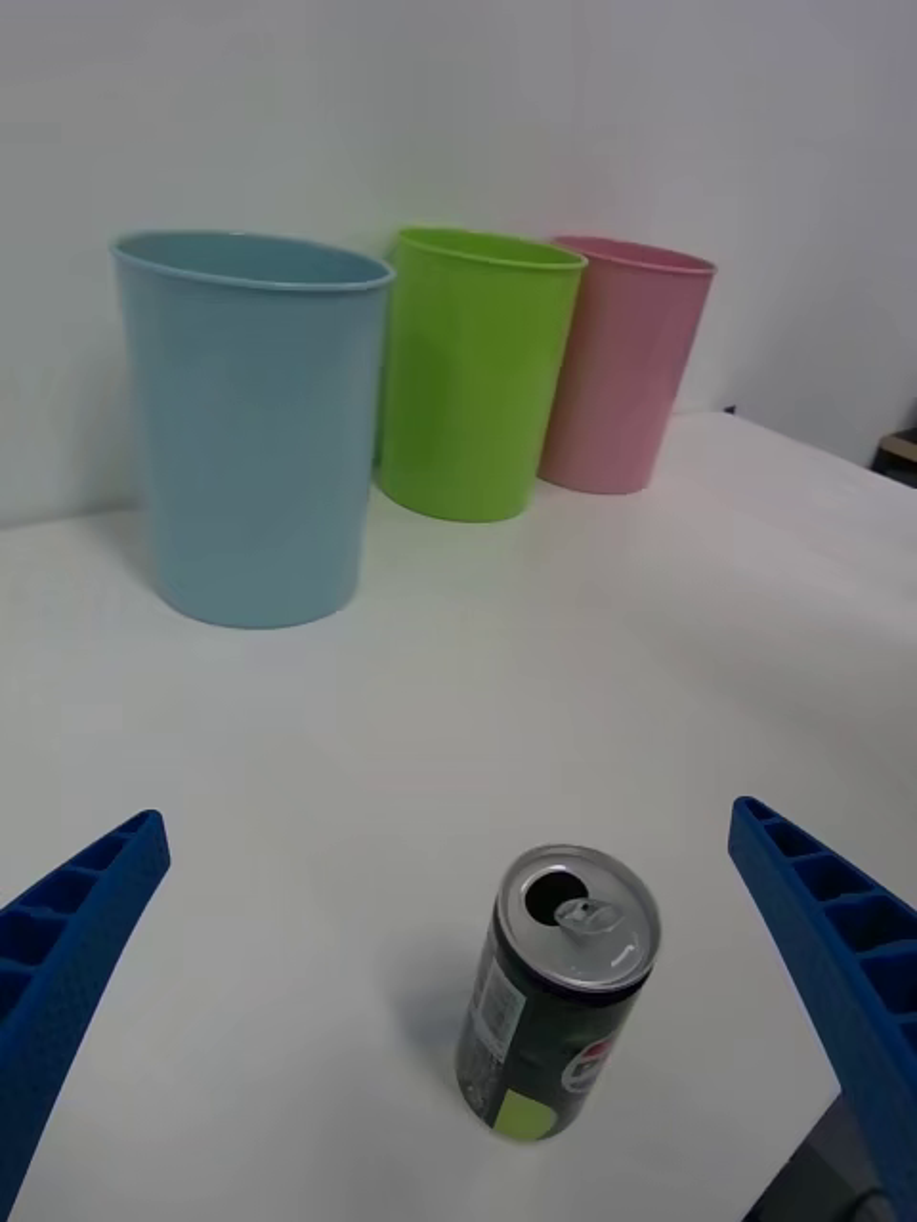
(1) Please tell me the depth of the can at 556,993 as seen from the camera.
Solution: 220 millimetres
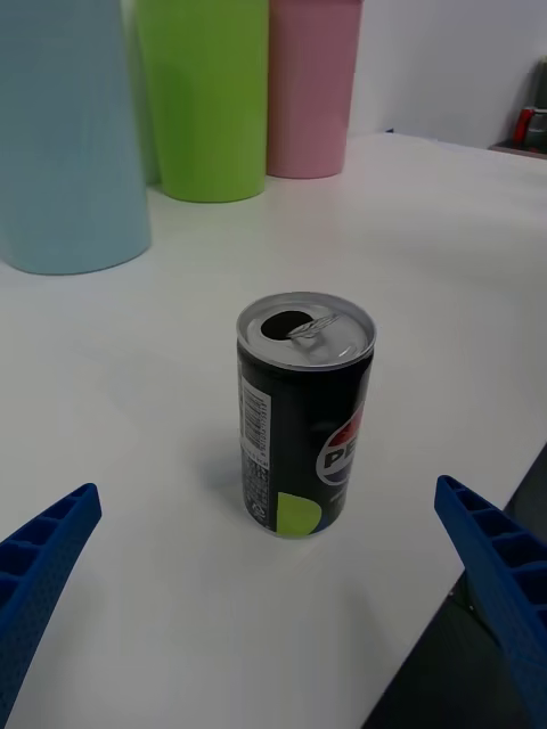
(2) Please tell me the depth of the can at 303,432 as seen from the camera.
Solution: 169 millimetres
